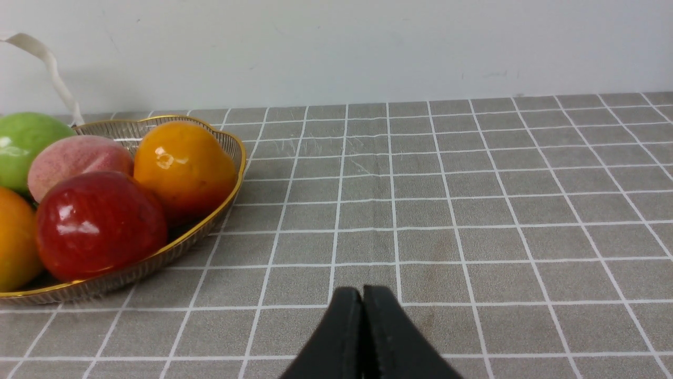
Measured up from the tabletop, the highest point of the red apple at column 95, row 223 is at 7.8 centimeters.
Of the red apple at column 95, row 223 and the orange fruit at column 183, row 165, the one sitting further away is the orange fruit.
